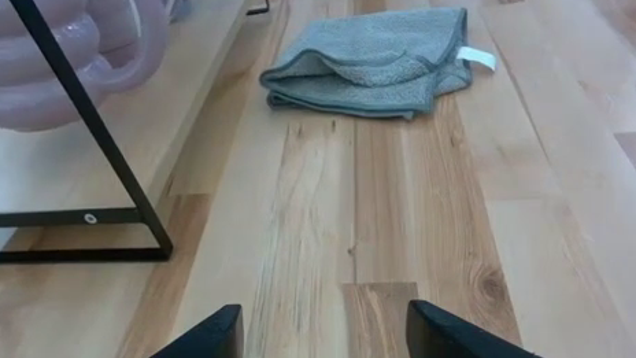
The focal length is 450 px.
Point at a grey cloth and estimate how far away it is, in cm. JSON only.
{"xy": [366, 66], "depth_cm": 36.2}
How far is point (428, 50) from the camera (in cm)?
36.9
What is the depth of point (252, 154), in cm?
34.4
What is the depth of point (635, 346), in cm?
19.3
